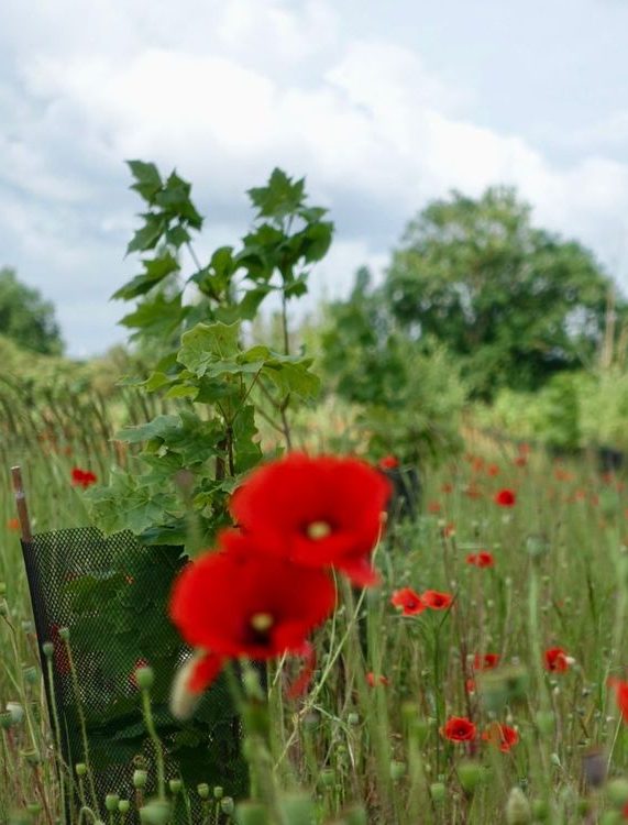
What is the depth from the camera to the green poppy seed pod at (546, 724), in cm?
102.9
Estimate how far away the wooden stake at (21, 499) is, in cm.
183.1
